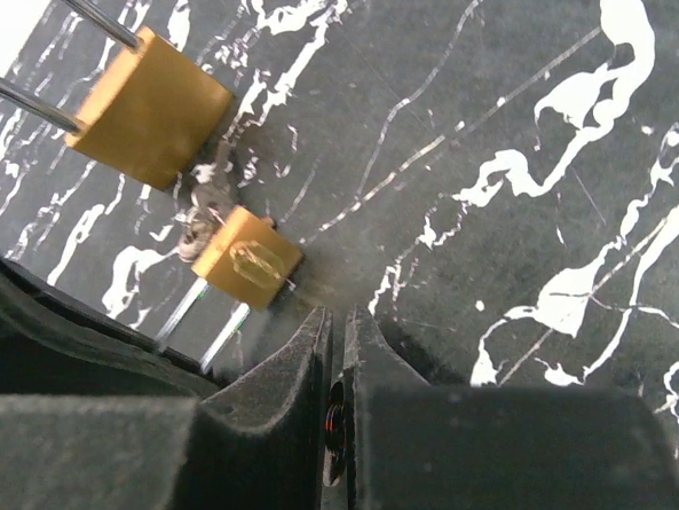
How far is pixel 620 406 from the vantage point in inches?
1.31

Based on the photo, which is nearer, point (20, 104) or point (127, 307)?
point (20, 104)

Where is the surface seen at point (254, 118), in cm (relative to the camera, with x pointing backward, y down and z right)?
(-21.6, -5.9, -3.6)

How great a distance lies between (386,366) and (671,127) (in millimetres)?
102

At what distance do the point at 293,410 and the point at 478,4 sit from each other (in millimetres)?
159

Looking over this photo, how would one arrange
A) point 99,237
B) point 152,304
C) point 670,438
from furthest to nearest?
point 99,237 → point 152,304 → point 670,438

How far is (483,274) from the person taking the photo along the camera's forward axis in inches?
5.63

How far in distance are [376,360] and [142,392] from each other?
0.08 m

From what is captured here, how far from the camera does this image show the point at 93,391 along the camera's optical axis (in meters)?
0.14

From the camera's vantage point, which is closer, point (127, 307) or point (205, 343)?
point (205, 343)

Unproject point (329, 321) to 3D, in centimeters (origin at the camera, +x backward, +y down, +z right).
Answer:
(-13.3, 1.8, -0.3)

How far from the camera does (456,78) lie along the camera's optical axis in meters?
0.17

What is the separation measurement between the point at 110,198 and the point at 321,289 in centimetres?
14.5

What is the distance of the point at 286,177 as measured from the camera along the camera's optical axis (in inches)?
7.73

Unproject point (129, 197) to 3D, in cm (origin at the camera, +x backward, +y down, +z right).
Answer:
(-24.9, -2.8, -10.3)

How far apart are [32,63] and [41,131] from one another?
7.5 cm

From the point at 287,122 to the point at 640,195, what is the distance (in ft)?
0.44

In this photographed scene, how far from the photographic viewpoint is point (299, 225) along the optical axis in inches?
7.31

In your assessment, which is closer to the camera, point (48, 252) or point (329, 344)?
point (329, 344)

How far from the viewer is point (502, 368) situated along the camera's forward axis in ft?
0.43

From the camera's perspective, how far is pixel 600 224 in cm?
13.0

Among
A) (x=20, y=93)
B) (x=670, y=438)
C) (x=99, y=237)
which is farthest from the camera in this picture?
(x=99, y=237)

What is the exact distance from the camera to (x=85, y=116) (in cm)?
20.1
